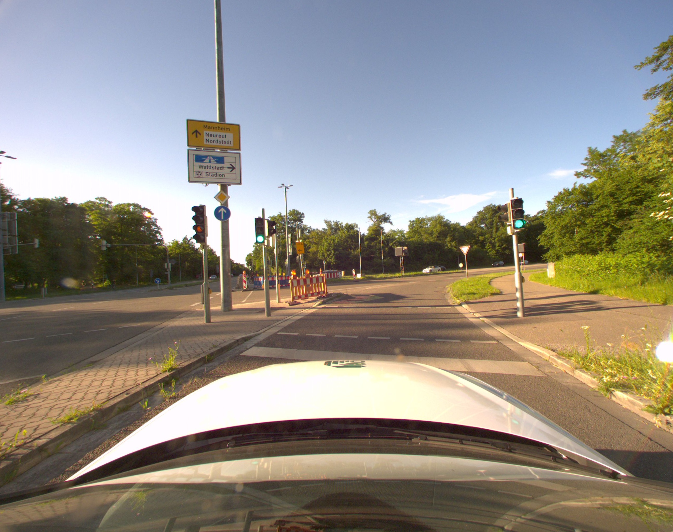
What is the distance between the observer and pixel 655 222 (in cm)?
1172

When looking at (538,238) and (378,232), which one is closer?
(538,238)

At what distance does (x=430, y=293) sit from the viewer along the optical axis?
43.7 feet

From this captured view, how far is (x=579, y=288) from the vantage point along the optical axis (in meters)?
10.3

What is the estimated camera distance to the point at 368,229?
2776 inches

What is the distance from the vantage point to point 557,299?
8713mm

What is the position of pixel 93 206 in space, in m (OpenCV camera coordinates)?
(-54.58, -12.63, 55.36)

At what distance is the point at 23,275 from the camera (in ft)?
118

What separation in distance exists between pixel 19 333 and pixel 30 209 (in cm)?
5770

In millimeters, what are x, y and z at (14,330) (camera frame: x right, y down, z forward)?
(-9724, 1951, 7501)

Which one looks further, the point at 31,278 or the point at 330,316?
the point at 31,278

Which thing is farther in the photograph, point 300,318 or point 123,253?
point 123,253

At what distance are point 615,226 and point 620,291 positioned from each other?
17.0 meters

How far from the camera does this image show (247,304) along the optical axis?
1138cm

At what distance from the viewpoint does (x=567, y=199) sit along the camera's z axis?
71.0 feet

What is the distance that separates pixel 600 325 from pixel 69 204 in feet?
232

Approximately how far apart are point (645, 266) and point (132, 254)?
77.4 metres

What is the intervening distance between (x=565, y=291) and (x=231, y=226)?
1378 centimetres

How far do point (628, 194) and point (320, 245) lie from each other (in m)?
51.0

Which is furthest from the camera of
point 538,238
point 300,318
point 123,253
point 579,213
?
point 123,253

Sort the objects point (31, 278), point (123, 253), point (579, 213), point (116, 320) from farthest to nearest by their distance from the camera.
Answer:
point (123, 253)
point (31, 278)
point (579, 213)
point (116, 320)

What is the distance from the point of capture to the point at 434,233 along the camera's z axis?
74604 millimetres

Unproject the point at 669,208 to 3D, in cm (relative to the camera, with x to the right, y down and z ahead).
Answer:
(1264, -213, 969)
